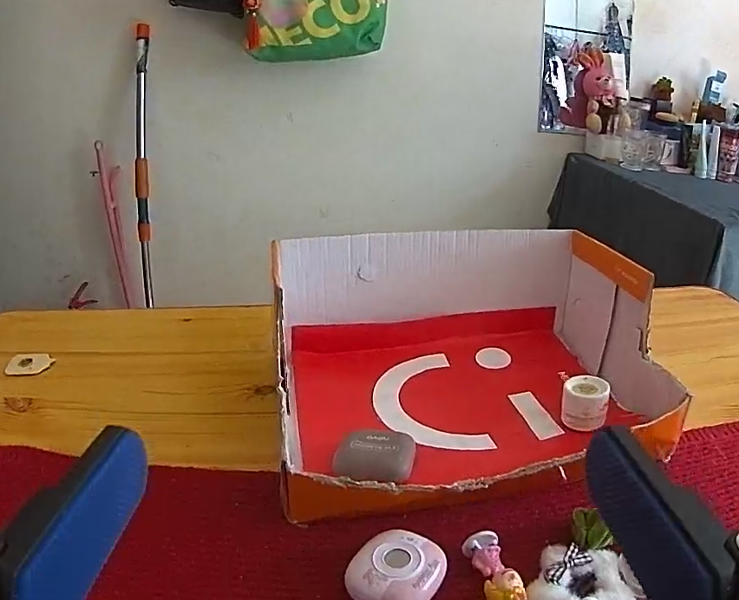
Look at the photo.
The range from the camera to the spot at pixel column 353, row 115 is 1.32 meters.
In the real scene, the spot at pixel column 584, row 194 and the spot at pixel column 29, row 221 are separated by 1.58 meters, point to point.
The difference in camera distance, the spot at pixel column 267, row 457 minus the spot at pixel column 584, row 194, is -0.96 meters.
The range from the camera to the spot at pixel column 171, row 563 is 0.27 meters.
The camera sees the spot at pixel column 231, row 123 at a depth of 1.29 meters.
